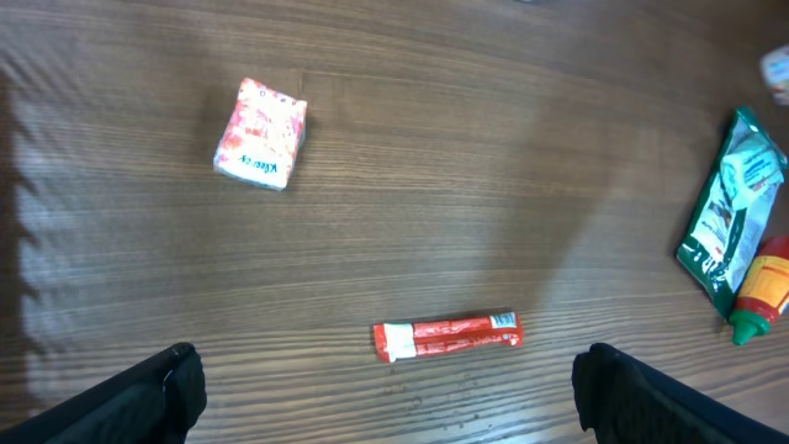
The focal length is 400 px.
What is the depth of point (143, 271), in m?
0.29
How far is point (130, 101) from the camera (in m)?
0.30
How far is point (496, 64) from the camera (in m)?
0.44
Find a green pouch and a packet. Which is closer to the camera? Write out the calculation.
Green pouch: pixel (716, 250), depth ≈ 52.4 cm
Packet: pixel (414, 339), depth ≈ 35.3 cm
Depths: 35.3 < 52.4
Answer: packet
